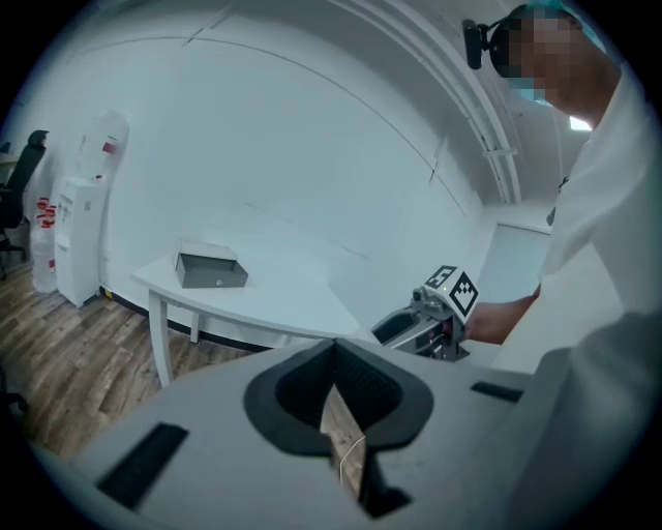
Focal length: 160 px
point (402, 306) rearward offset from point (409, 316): 126.7 centimetres
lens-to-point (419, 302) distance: 24.9 centimetres
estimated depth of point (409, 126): 101.0 centimetres
